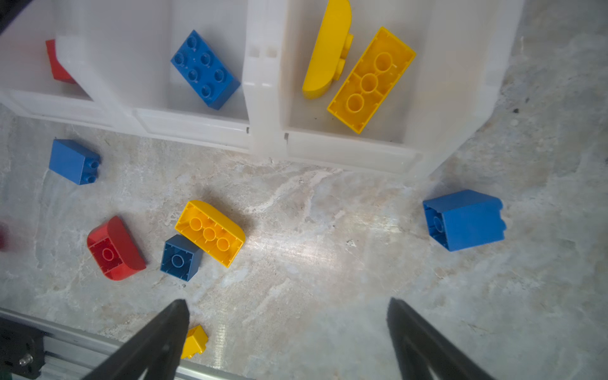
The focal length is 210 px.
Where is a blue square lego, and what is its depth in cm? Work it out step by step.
Position in the image: (74, 162)
Edge pixels: (65, 177), (82, 146)
Span in pixels = √((82 - 65)² + (177 - 146)²) = 35 px
True span ≈ 3.5 cm
Depth = focal length × true span / span in pixels = 210 × 3.5 / 35 = 21.0 cm
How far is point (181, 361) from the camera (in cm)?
26.5
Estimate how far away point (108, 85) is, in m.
0.147
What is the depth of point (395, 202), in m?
0.198
